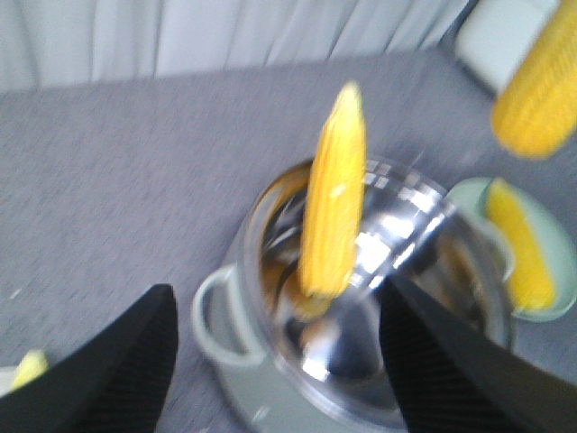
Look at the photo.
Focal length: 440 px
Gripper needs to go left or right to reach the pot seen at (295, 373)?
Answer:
Right, as far as I can tell.
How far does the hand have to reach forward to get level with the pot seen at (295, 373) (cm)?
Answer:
Around 13.1 centimetres forward.
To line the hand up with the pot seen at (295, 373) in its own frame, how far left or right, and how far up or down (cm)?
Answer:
Move the gripper 1.3 centimetres right and 14.5 centimetres down.
